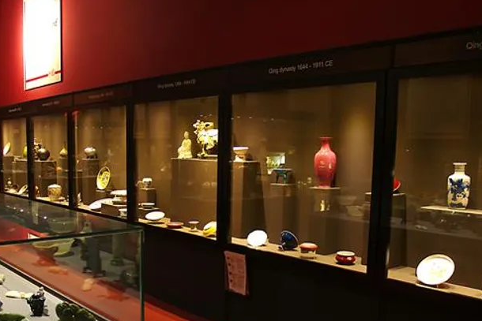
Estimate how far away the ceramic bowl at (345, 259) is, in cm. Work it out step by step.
Edges: (334, 258), (356, 258)
Actual span ≈ 12.7 cm
Span in the image = 356 - 334 = 22 px
Focal length ≈ 590 px
Distance = focal length * actual span / span in the image = 590 * 12.7 / 22 = 340.6 cm
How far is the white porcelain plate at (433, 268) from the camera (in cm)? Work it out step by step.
Edges: (415, 269), (455, 269)
Actual span ≈ 20.4 cm
Span in the image = 455 - 415 = 40 px
Distance = focal length * actual span / span in the image = 590 * 20.4 / 40 = 300.9 cm
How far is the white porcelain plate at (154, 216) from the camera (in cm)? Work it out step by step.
Edges: (144, 215), (165, 215)
Actual span ≈ 17.5 cm
Span in the image = 165 - 144 = 21 px
Distance = focal length * actual span / span in the image = 590 * 17.5 / 21 = 491.7 cm
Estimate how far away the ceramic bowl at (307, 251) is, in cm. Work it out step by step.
Edges: (298, 247), (318, 247)
Actual span ≈ 12.3 cm
Span in the image = 318 - 298 = 20 px
Distance = focal length * actual span / span in the image = 590 * 12.3 / 20 = 362.9 cm
